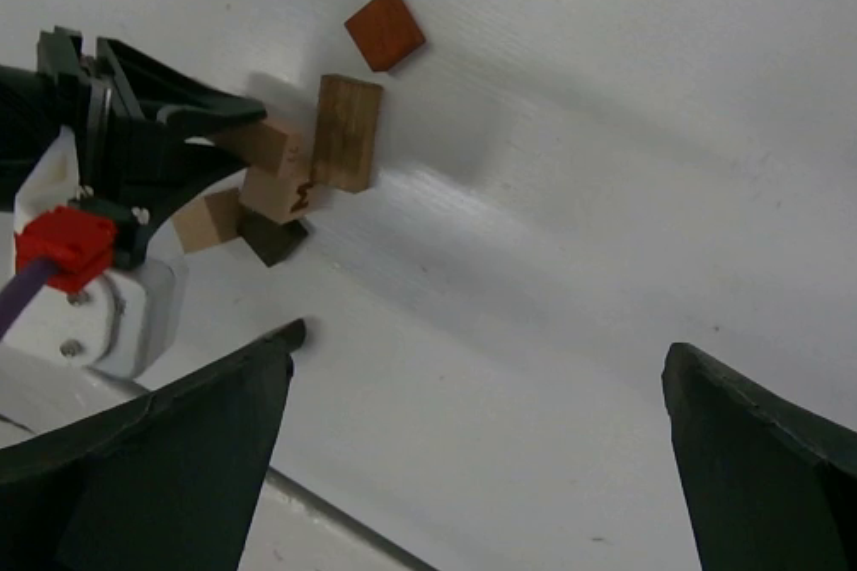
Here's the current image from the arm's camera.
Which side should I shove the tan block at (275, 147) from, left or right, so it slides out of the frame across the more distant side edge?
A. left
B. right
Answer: A. left
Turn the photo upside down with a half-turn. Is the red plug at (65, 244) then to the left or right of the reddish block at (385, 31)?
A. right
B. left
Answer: A. right
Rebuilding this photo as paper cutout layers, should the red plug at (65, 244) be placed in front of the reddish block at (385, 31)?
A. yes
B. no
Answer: A. yes
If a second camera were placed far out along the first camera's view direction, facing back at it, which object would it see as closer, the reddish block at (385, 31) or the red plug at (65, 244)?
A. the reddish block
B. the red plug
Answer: A. the reddish block
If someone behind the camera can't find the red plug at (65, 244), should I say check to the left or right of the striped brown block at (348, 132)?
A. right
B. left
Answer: B. left
